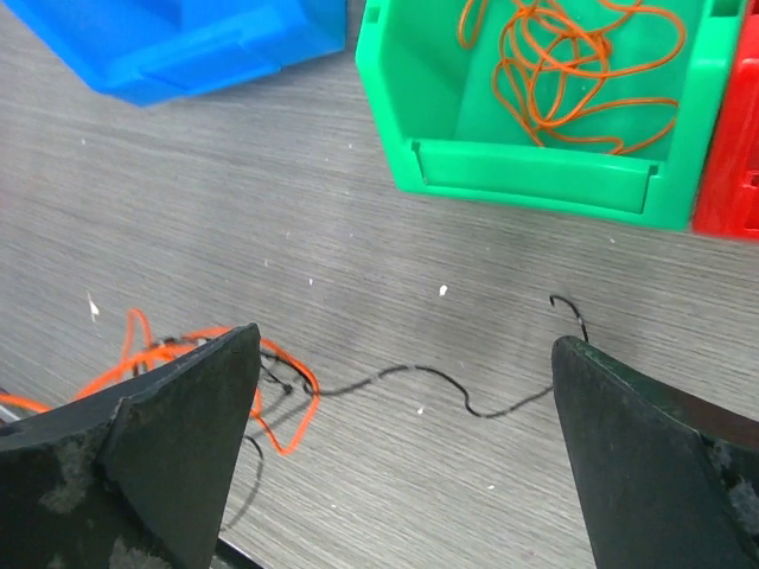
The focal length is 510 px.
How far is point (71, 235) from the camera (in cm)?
38.8
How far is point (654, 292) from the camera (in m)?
0.215
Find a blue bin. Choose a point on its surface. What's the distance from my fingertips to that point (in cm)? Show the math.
Where the fingertips would meet: pixel (402, 344), depth ≈ 14.9 cm
Blue bin: pixel (153, 50), depth ≈ 27.1 cm
Forward = object depth − fingertip depth = 27.1 − 14.9 = 12.2 cm
Right of the fingertips ≈ -13.6 cm
Down from the fingertips ≈ -14.3 cm
Straight-line distance = √(forward² + right² + down²) = √(12.2² + (-13.6)² + (-14.3)²) = 23.2 cm
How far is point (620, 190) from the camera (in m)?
0.184
